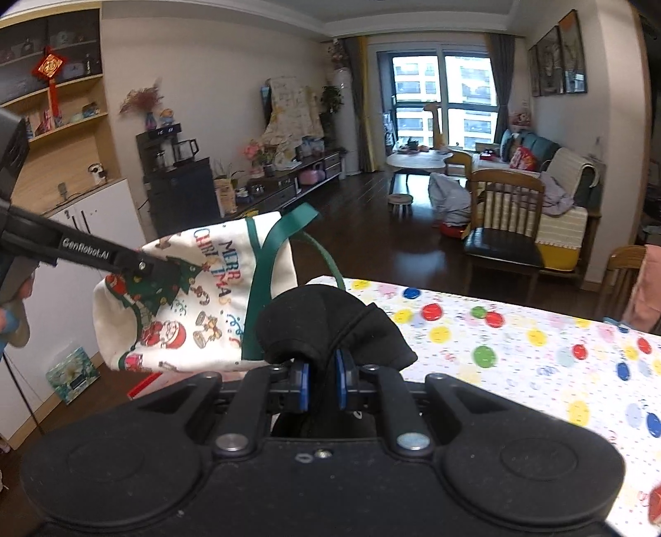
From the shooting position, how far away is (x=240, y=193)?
2.794 metres

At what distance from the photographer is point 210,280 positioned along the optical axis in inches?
9.33

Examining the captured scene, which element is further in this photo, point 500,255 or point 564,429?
point 500,255

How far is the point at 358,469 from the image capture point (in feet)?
0.161

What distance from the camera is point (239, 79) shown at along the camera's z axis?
100.61 inches

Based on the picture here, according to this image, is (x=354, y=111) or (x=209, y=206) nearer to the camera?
(x=209, y=206)

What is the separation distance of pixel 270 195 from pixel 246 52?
165.0cm

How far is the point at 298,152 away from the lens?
3539mm

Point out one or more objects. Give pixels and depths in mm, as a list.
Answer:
- black soft cloth (330, 326): 137 mm

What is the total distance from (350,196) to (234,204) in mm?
1616

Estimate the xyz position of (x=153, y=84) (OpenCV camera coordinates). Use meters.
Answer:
(-1.330, -1.548, 1.754)

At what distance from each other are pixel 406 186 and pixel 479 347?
142.01 inches

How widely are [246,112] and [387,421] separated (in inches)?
131.99

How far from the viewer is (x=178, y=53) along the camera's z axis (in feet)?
6.053

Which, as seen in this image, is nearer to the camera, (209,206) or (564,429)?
(564,429)

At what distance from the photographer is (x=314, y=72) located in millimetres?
3614

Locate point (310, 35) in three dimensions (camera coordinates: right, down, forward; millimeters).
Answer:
(-190, -3398, 3223)

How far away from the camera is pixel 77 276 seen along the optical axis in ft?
4.417
